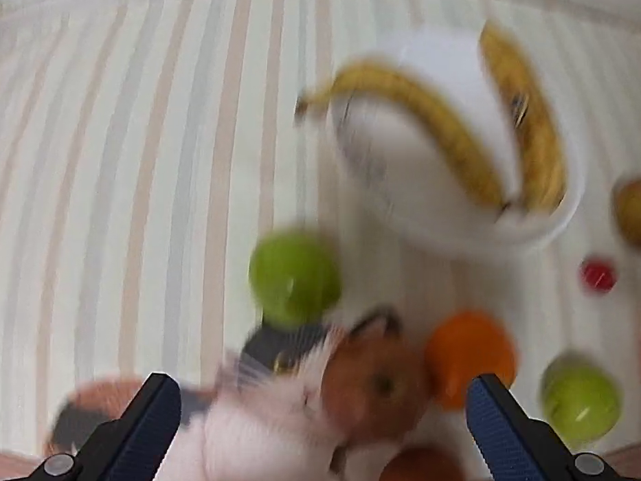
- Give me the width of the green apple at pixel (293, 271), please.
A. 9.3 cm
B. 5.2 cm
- B. 5.2 cm
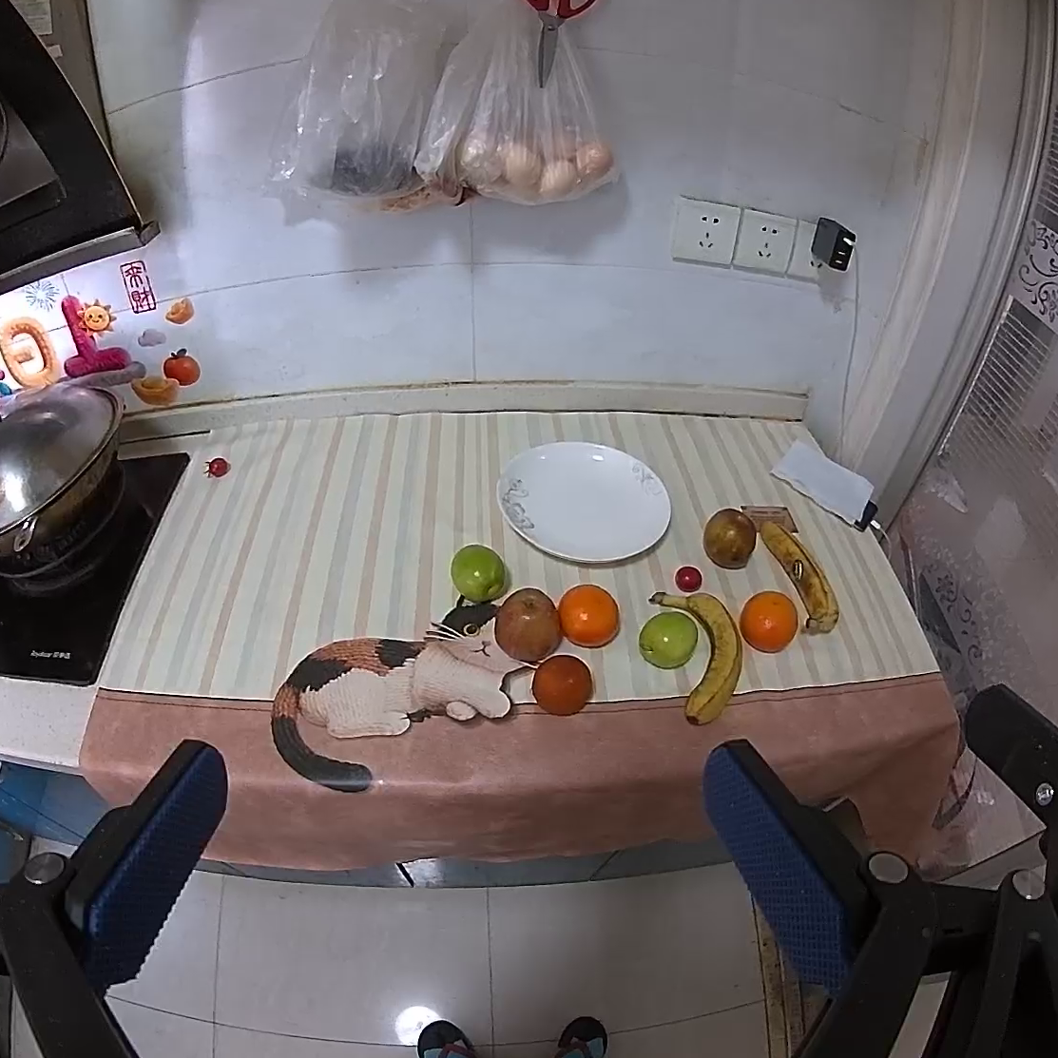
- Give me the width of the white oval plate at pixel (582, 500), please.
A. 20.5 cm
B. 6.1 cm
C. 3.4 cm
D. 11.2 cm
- A. 20.5 cm
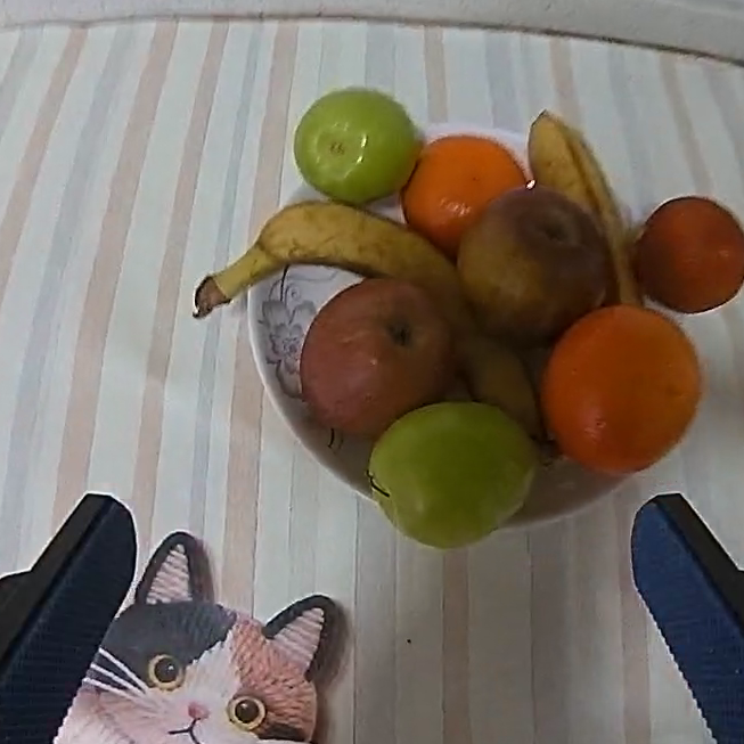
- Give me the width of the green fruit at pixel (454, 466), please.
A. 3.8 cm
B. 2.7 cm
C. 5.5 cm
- C. 5.5 cm
